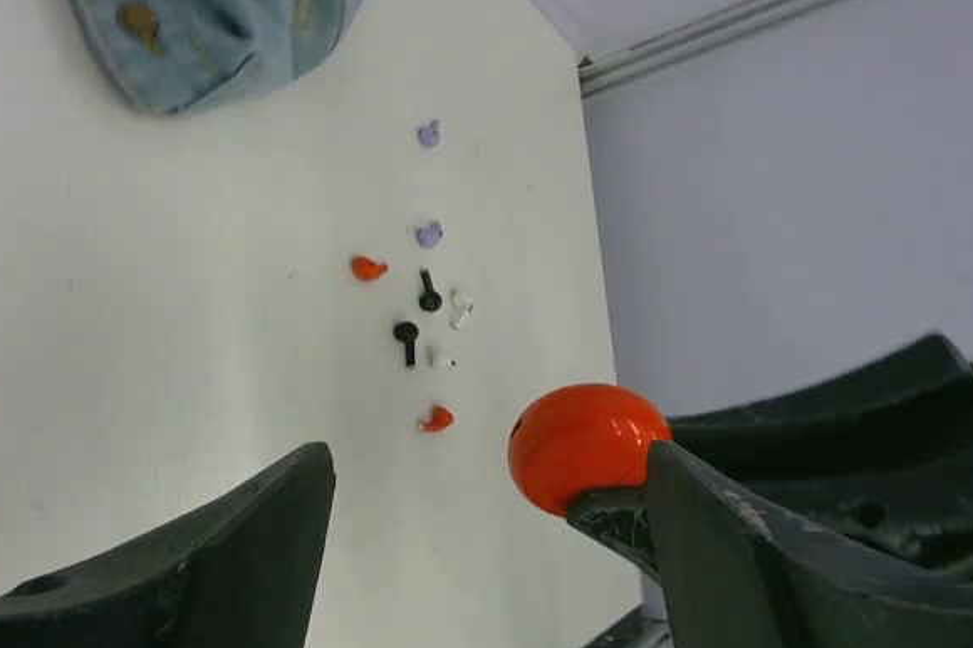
| the cloth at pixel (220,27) left/right from fingers | Left by 5 inches |
| the cloth approach depth from the gripper tips | 9 inches |
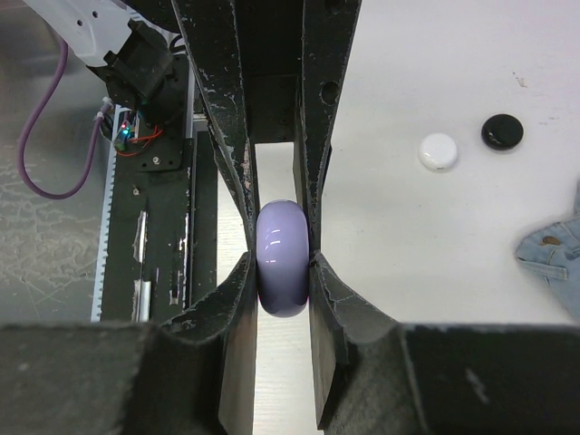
| the white disc at pixel (439,150) left/right from fingers | Right by 8 inches |
| the black disc at pixel (503,133) approach depth from the gripper tips | 11 inches |
